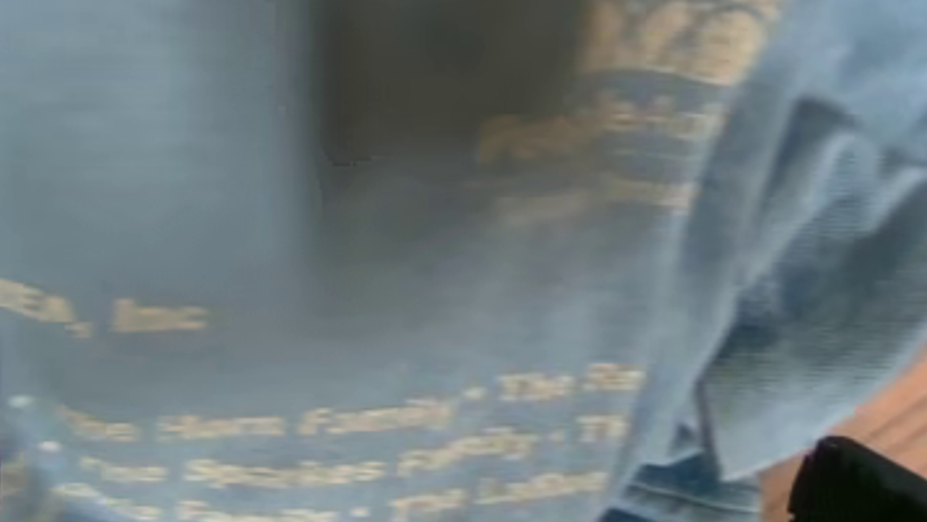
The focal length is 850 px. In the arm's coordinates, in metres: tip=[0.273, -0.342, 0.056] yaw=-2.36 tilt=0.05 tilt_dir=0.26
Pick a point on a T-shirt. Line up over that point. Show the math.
T-shirt: at (297, 97)
Where the gripper would land: (399, 368)
Gap right in the image ≈ -0.011 m
Gap up in the image ≈ 0.038 m
Image right, in the arm's axes = (cos(yaw), sin(yaw)) = (cos(-2.36), sin(-2.36)) = (-0.710, -0.704)
Image up, in the arm's axes = (-sin(yaw), cos(yaw)) = (0.704, -0.710)
Move = gap right * image right + gap up * image up = -0.011 * (-0.710, -0.704) + 0.038 * (0.704, -0.710) = (0.035, -0.019) m
Target = tip + move = (0.273, -0.342) + (0.035, -0.019) = (0.308, -0.361) m
Length of the move = sqrt(0.035^2 + (-0.019)^2) = 0.040 m
Lined up already (within 0.02 m)? 0.040 >= 0.02, so no
